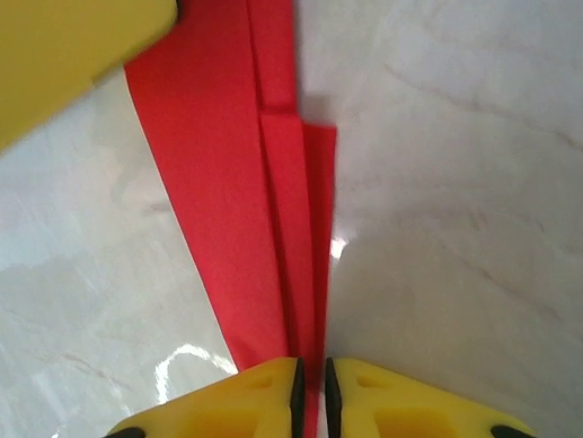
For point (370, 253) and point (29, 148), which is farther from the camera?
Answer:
point (29, 148)
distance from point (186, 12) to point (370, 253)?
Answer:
5.6 cm
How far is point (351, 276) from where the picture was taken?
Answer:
8.5 cm
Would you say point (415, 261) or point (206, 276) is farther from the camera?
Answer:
point (206, 276)
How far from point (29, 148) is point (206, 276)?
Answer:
7.2 cm
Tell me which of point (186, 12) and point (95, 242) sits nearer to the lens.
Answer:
point (186, 12)
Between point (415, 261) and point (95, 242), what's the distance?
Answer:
9.1 cm
